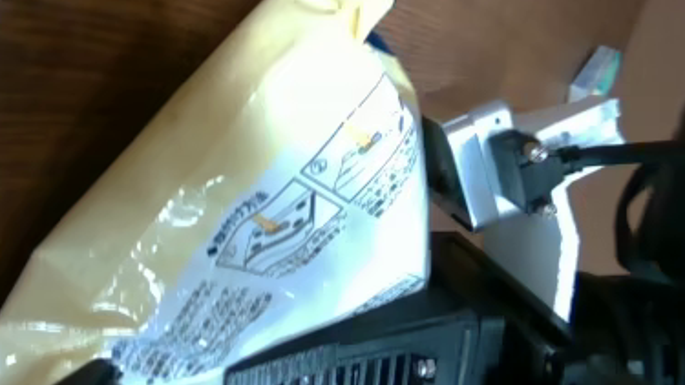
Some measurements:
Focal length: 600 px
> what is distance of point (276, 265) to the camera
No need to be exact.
130 mm
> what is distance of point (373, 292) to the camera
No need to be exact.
152 mm
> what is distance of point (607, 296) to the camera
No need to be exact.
207 mm
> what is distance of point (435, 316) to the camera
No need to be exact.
160 mm
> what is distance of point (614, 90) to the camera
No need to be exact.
777 mm
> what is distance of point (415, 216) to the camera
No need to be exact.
147 mm
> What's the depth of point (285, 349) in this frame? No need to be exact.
142 mm
